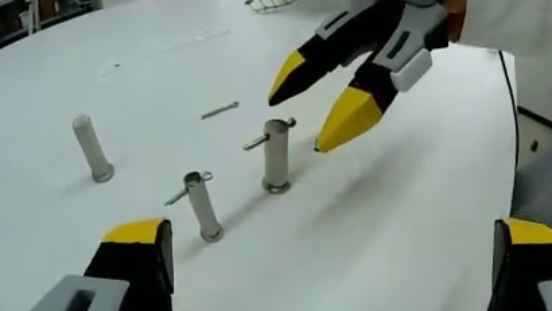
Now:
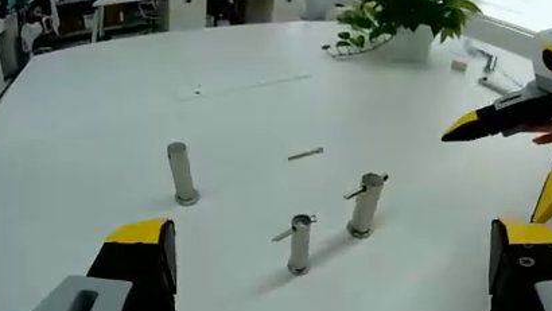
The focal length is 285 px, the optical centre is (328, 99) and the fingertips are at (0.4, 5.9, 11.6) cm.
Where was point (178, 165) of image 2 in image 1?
[86, 141]
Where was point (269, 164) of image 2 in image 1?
[183, 126]
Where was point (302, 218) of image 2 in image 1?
[193, 176]
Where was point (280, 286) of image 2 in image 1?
[193, 256]
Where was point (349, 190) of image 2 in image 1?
[250, 140]
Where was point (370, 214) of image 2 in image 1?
[283, 165]
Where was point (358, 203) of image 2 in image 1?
[266, 155]
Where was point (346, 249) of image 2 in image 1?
[264, 207]
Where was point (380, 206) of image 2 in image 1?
[292, 155]
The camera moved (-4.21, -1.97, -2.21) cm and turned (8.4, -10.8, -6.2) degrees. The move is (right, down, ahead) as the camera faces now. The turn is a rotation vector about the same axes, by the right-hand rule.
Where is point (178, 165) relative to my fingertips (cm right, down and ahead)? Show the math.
Same point in image 1: (86, 141)
Lens distortion: too large to triangulate
Estimated depth ≈ 23.5 cm
Right of the camera ≈ -14.0 cm
Down from the camera ≈ 6.2 cm
Offset = (right, down, depth) − fingertips = (-14.0, 6.2, 23.5) − (0.4, 5.9, 11.6) = (-14.4, 0.3, 11.9) cm
Between the fingers? no
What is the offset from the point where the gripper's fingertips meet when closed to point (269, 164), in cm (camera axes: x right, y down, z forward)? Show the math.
Same point in image 1: (183, 126)
Lens distortion: too large to triangulate
Estimated depth ≈ 33.8 cm
Right of the camera ≈ -7.1 cm
Down from the camera ≈ 8.0 cm
Offset = (right, down, depth) − fingertips = (-7.1, 8.0, 33.8) − (0.4, 5.9, 11.6) = (-7.5, 2.1, 22.2) cm
Between the fingers? no
